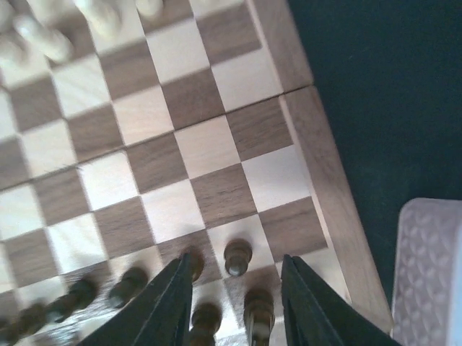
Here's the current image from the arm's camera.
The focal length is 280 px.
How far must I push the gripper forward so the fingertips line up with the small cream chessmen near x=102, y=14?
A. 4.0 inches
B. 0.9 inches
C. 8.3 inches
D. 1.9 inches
A. 4.0 inches

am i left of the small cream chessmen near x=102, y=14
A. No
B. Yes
A. No

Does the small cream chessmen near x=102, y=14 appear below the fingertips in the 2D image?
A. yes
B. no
B. no

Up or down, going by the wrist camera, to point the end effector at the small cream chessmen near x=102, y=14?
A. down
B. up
B. up

